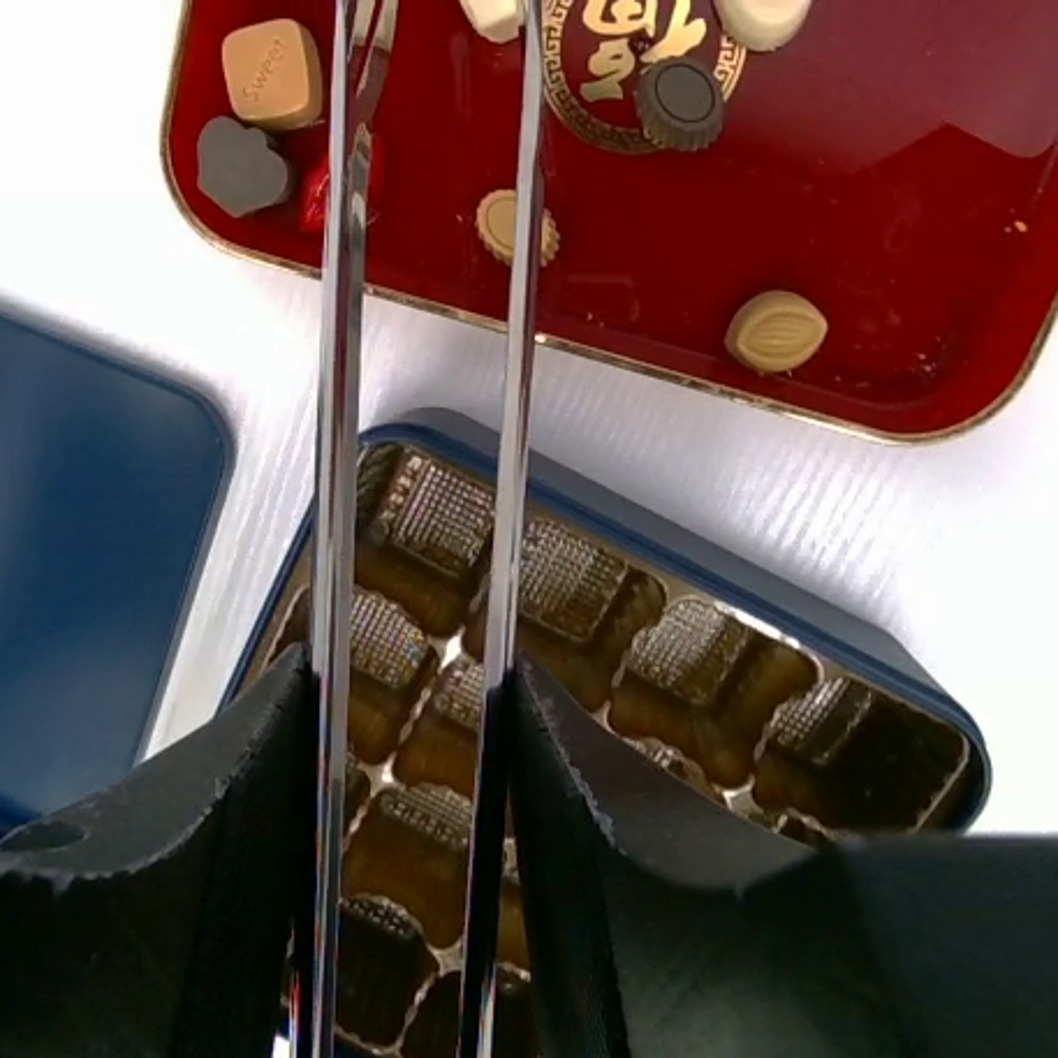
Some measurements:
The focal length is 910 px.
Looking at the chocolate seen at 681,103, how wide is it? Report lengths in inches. 0.8 inches.
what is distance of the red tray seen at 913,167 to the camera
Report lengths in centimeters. 23.8 centimeters.
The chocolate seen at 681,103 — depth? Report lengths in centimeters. 22.8 centimeters.
